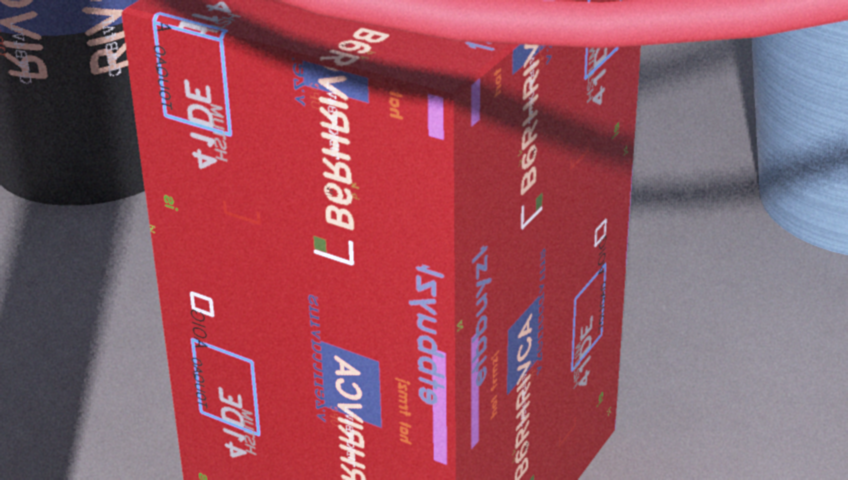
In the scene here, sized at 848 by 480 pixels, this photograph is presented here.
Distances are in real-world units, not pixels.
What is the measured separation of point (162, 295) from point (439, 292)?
0.223ft

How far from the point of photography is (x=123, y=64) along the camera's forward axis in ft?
1.460

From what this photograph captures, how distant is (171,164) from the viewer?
0.964 feet

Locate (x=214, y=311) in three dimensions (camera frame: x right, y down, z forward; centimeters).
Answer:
(-4.1, 1.4, 30.8)

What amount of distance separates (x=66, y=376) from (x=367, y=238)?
0.147 meters

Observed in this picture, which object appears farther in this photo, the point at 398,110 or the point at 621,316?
the point at 621,316

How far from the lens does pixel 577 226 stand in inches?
12.42

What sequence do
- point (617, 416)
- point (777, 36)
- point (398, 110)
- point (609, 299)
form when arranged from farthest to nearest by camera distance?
1. point (777, 36)
2. point (617, 416)
3. point (609, 299)
4. point (398, 110)

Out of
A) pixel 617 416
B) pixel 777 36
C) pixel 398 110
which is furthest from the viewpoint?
pixel 777 36

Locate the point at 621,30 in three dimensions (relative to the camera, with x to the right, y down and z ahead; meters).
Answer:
(0.022, -0.024, 0.178)

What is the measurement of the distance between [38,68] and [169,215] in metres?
0.155

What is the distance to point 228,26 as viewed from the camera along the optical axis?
0.274 metres

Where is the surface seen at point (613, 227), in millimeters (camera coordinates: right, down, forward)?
(40, -3, 334)

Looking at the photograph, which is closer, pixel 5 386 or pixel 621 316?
pixel 621 316

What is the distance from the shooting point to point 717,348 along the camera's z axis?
0.401 m

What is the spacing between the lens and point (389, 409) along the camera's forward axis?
0.296 metres

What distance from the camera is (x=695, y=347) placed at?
0.402 meters

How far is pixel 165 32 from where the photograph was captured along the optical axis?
0.911ft

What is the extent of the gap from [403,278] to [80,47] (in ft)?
0.633

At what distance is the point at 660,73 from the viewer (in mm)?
527

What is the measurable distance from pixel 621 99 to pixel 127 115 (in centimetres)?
18.4

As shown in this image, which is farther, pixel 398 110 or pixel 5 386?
pixel 5 386

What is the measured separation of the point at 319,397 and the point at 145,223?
0.165 m
